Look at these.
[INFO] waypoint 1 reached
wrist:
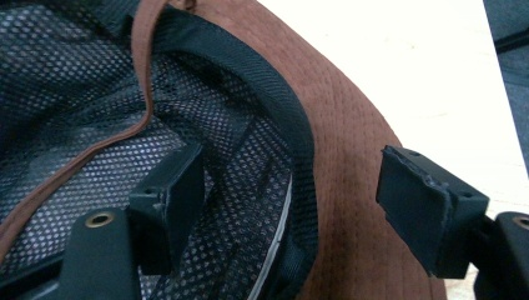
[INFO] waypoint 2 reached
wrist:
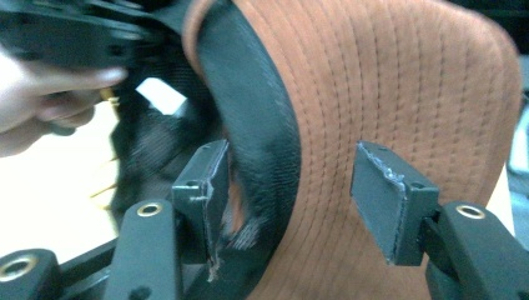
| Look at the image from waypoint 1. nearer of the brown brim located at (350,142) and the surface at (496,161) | the brown brim located at (350,142) |
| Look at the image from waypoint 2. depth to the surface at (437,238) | 69 millimetres |
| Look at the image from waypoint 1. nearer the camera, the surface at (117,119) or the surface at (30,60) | the surface at (30,60) |
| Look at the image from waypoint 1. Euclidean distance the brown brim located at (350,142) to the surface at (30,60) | 145 millimetres |
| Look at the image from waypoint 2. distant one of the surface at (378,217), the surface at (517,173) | the surface at (517,173) |
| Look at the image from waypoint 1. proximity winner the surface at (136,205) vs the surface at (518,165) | the surface at (136,205) |
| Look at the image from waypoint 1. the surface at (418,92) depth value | 188 millimetres |
